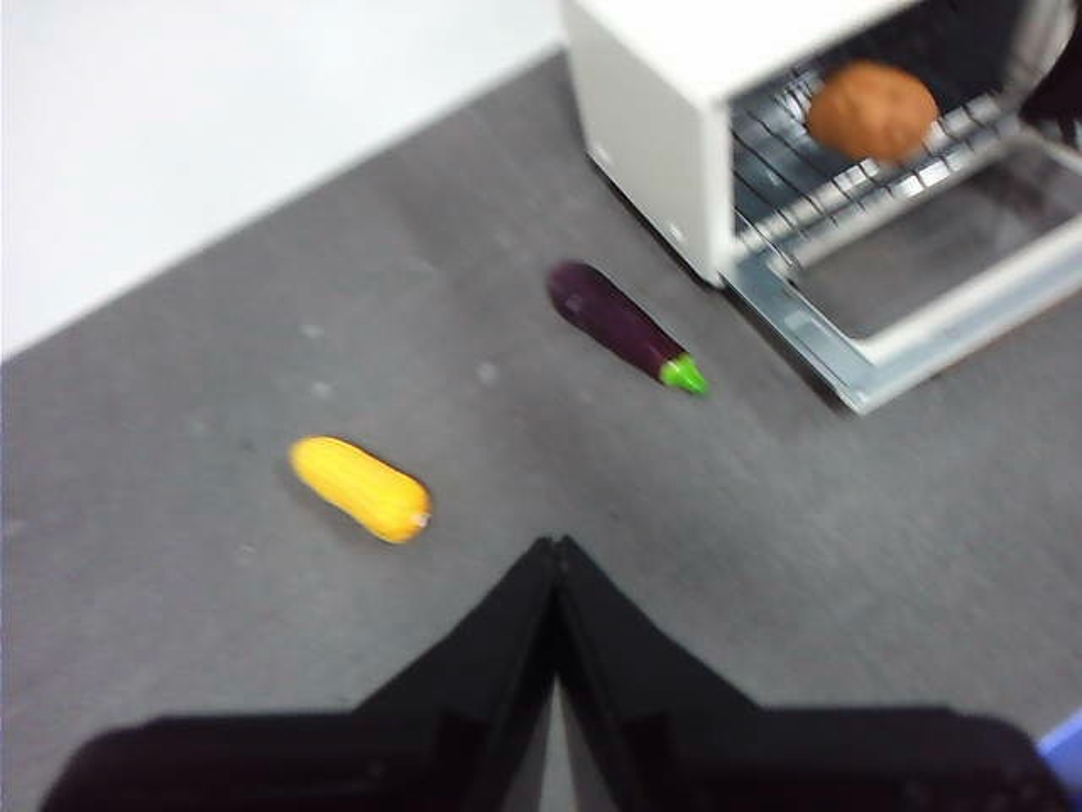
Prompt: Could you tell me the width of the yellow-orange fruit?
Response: About 45 millimeters, judging by the image.

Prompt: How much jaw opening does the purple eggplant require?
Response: 41 millimeters, roughly.

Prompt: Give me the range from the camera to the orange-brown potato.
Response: About 526 millimeters.

